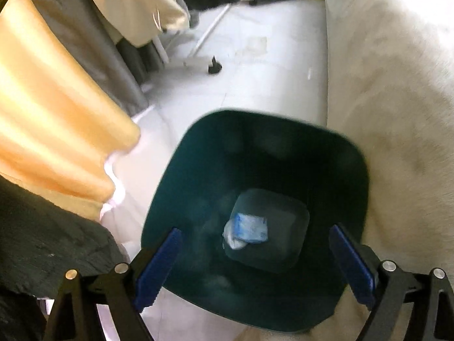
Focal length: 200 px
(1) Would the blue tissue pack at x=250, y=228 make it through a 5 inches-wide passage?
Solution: yes
